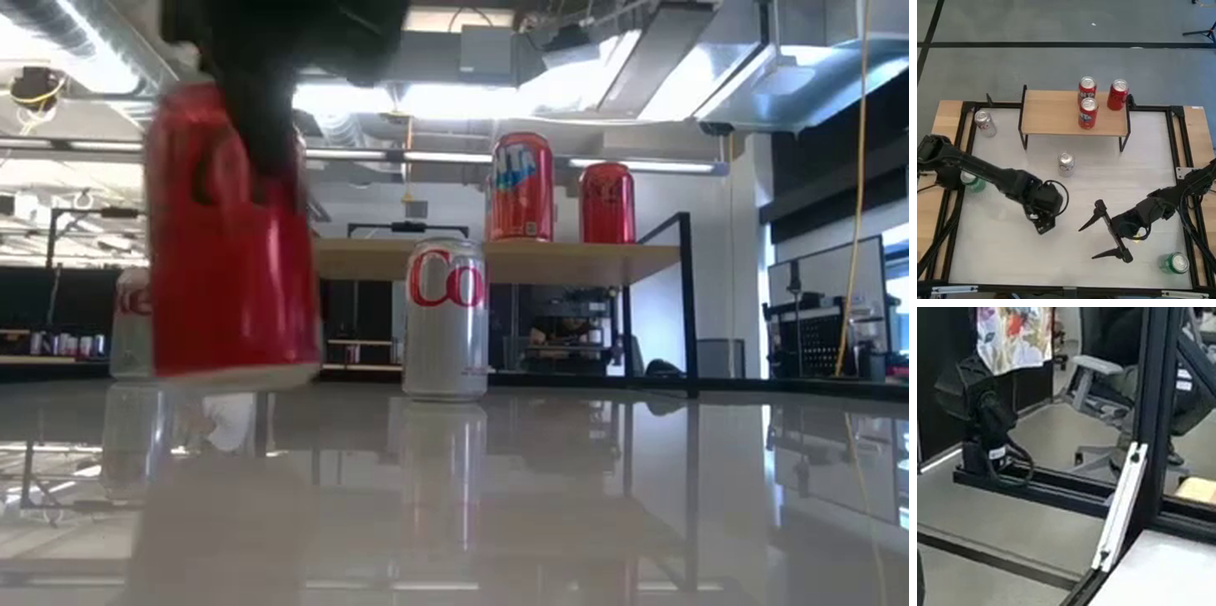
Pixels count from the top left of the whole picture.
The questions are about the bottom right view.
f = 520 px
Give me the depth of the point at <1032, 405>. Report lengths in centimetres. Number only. 370.9
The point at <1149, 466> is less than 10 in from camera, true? No
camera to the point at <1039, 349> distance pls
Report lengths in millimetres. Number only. 3518
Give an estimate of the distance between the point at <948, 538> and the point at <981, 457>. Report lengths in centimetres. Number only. 143.3
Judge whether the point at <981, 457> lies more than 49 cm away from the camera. Yes
